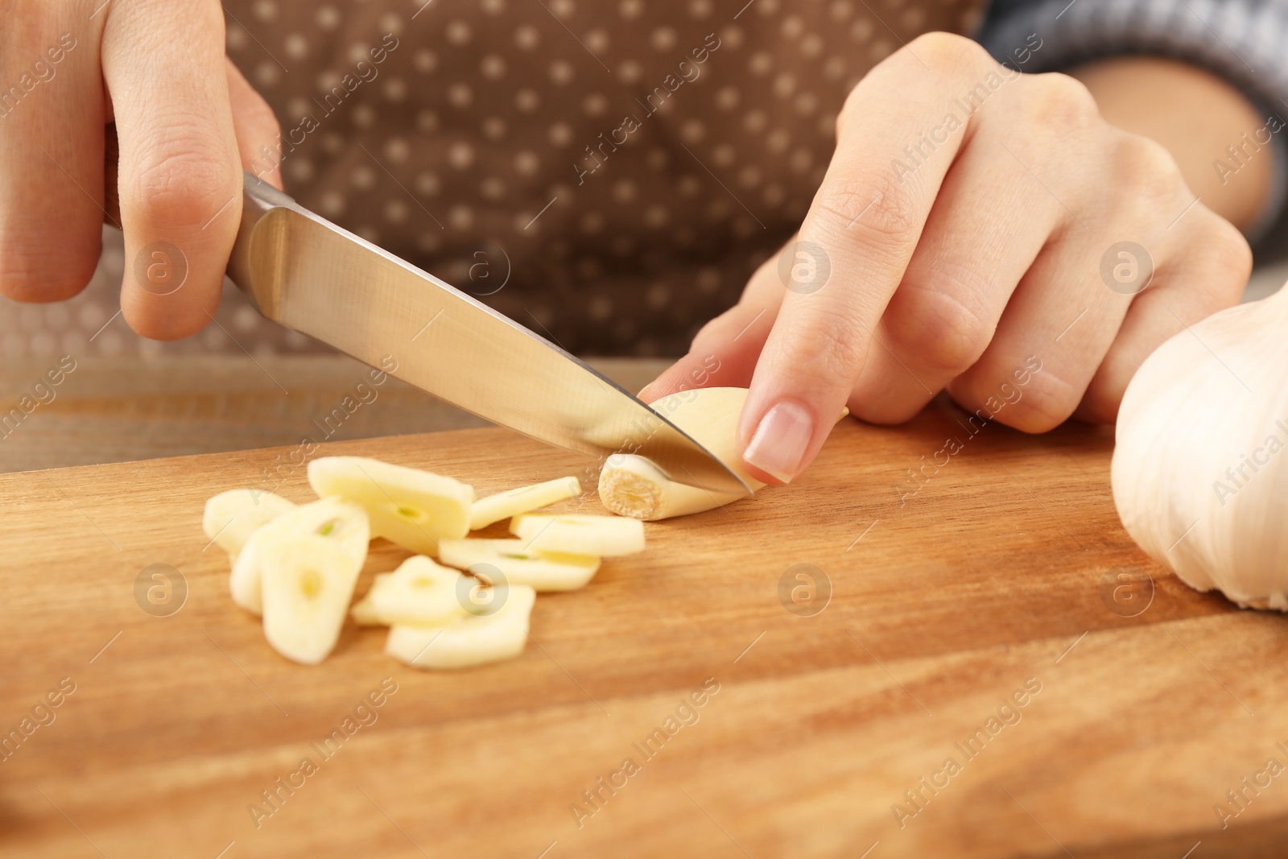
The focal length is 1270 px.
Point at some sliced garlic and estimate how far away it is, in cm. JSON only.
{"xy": [398, 500], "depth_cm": 16.5}
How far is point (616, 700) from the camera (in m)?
0.147
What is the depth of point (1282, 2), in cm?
25.8
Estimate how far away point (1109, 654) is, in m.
0.157
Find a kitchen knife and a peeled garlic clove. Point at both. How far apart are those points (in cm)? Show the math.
Kitchen knife: pixel (444, 339), depth ~ 18.7 cm
Peeled garlic clove: pixel (654, 483), depth ~ 18.3 cm
Offset in the image plane ~ 3.7 cm
Depth offset = 18.7 - 18.3 = 0.4 cm
Straight-line distance = sqrt(offset in the image plane**2 + depth offset**2) = sqrt(3.7**2 + 0.4**2) = 3.7 cm
